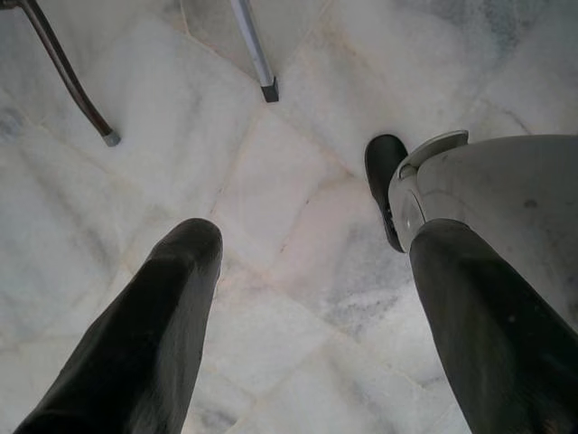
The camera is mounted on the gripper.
Find which of the point at 402,15 and the point at 245,21 lies farther from the camera. -> point at 402,15
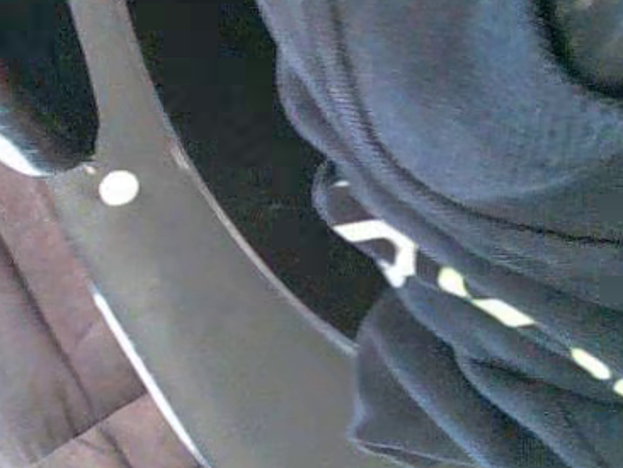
Find which of the point at 278,366 and the point at 577,99 lies farther from the camera. -> point at 278,366
